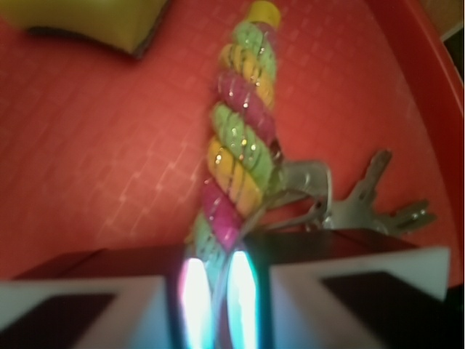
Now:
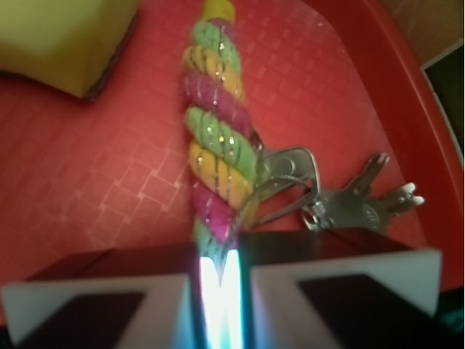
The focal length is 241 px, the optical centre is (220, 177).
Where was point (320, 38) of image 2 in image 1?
[360, 26]
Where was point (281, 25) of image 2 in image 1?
[323, 12]
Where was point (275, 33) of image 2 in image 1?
[317, 21]
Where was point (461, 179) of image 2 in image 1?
out of view
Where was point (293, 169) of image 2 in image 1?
moved
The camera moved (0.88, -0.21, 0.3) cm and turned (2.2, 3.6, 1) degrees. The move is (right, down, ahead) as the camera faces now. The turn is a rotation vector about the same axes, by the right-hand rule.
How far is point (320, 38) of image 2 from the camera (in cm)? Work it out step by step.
Match in image 1: (360, 26)
Lens distortion: too large to triangulate
Estimated depth ≈ 8.4 cm
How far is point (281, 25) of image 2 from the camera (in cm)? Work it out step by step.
Match in image 1: (323, 12)
Lens distortion: too large to triangulate
Estimated depth ≈ 8.1 cm
